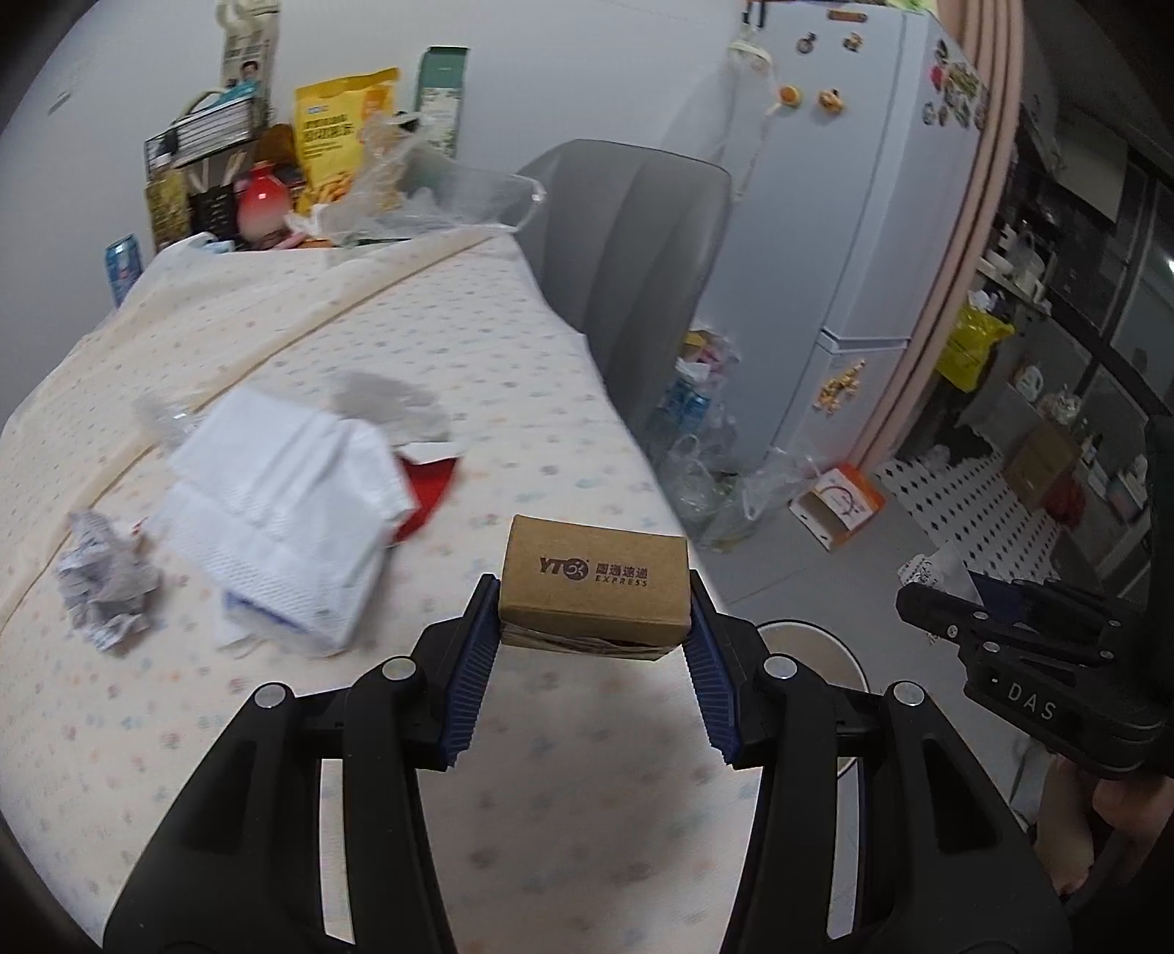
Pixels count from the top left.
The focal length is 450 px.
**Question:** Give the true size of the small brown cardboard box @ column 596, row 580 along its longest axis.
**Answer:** 4.5 centimeters

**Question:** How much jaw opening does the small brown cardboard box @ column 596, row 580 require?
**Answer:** 2.9 centimeters

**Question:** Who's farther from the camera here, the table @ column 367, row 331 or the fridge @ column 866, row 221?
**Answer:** the fridge

